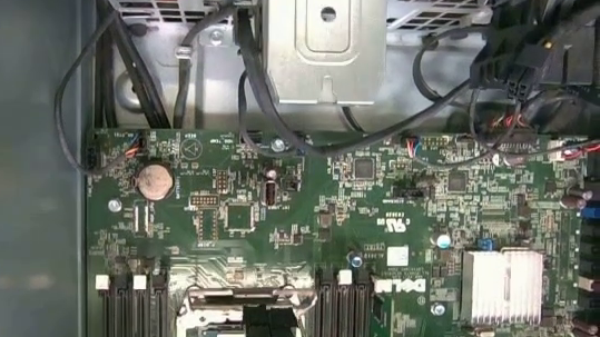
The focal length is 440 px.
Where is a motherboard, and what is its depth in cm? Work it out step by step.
Location: (438, 269)
Opposite edges: (87, 248), (578, 281)
Apparent size = √((578 − 87)² + (281 − 248)²) = 492 px
Physical size ≈ 30.6 cm
Depth = focal length × physical size ÷ apparent size = 440 × 30.6 ÷ 492 = 27.4 cm
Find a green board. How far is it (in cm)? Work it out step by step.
Location: (371, 205)
Opposite edges: (87, 257), (574, 259)
Apparent size = √((574 − 87)² + (259 − 257)²) = 487 px
Physical size ≈ 30.2 cm
Depth = focal length × physical size ÷ apparent size = 440 × 30.2 ÷ 487 = 27.3 cm
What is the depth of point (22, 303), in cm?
17.9
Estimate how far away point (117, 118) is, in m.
0.272
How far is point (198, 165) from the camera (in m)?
0.260
